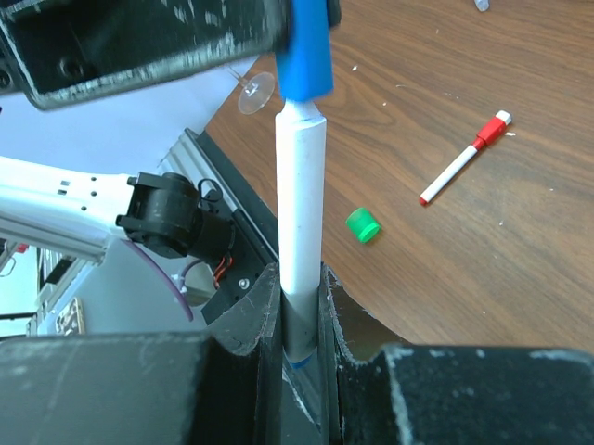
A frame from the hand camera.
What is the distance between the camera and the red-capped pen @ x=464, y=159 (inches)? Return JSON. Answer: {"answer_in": 13.7}
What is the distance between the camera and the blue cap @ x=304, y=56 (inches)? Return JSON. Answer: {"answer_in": 3.0}
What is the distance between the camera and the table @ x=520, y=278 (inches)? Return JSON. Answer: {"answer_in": 11.5}
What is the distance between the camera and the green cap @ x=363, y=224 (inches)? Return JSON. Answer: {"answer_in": 15.0}
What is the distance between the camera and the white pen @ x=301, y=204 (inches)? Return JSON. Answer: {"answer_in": 3.8}
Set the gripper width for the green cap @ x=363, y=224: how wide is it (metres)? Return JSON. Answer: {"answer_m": 0.035}
